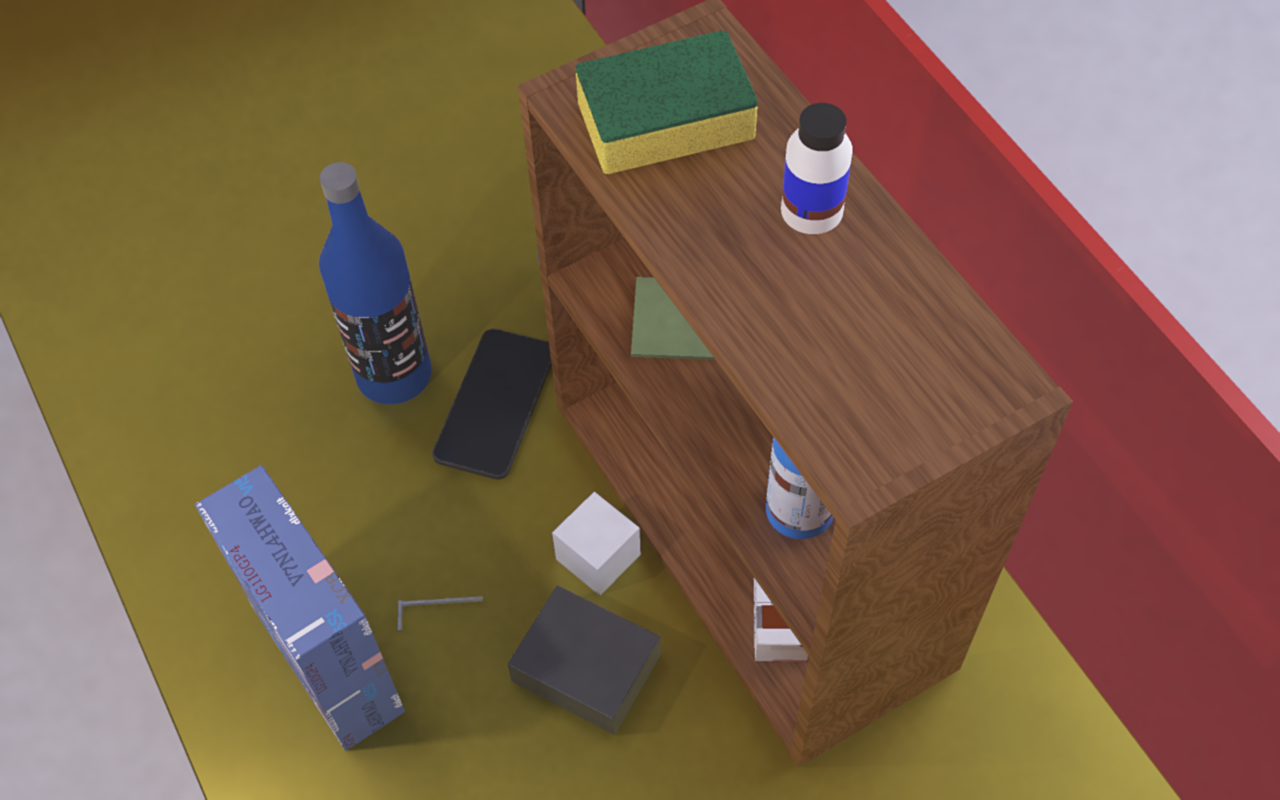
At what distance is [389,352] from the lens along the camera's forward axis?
145.2 cm

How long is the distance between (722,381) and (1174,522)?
575 millimetres

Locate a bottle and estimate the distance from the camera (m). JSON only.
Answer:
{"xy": [371, 295], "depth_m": 1.373}

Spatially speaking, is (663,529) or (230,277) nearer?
(663,529)

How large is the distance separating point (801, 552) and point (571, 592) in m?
0.27

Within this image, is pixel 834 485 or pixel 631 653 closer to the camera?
pixel 834 485

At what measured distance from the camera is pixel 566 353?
142.9 centimetres

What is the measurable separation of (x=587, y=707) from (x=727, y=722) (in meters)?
0.12

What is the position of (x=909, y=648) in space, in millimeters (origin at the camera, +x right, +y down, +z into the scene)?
(212, 196, 1229)

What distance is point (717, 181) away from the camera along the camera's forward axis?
108.6 centimetres

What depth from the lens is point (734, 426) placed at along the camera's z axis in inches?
48.72

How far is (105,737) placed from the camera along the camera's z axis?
2.14 meters

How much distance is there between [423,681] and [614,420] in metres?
0.31

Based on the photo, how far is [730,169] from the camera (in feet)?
3.58

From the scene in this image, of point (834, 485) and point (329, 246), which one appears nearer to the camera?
point (834, 485)

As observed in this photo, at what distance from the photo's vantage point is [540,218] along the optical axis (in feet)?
4.10

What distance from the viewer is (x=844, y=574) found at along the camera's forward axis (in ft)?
3.30

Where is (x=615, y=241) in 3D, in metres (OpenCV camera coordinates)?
(-0.021, -0.135, 1.333)
